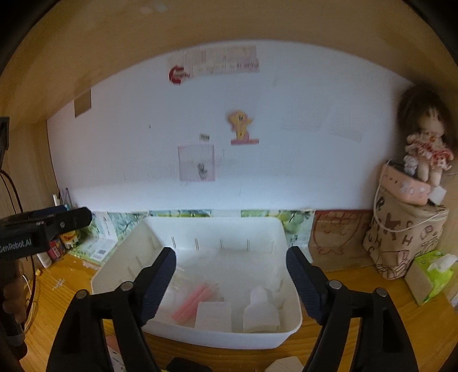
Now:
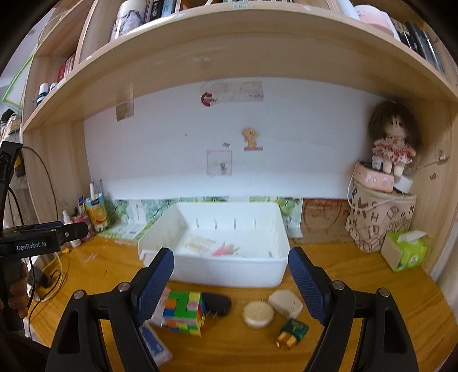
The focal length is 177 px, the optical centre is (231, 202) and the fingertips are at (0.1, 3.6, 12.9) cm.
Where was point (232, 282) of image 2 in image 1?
[216, 339]
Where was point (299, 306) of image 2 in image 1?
out of view
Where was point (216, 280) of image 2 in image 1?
[194, 336]
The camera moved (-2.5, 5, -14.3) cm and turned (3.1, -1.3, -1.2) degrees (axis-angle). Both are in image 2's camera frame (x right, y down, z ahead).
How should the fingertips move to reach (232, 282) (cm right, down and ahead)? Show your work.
Same point in image 1: (216, 339)
Lens distortion: too large to triangulate
Depth by eye ≈ 31.4 cm
Right of the camera ≈ 0.2 cm
Down from the camera ≈ 15.2 cm
Offset = (right, down, depth) - fingertips = (0.2, 15.2, 31.4) - (0.1, 3.6, 12.9) = (0.1, 11.6, 18.5) cm
Between the fingers? no
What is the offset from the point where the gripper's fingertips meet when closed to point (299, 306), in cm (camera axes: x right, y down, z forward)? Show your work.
Same point in image 1: out of view, so can't triangulate
Depth by eye ≈ 23.9 cm
Right of the camera ≈ 11.2 cm
Down from the camera ≈ 17.2 cm
Offset = (right, down, depth) - fingertips = (11.2, 17.2, 23.9) - (0.1, 3.6, 12.9) = (11.1, 13.6, 11.0) cm
Between the fingers? no
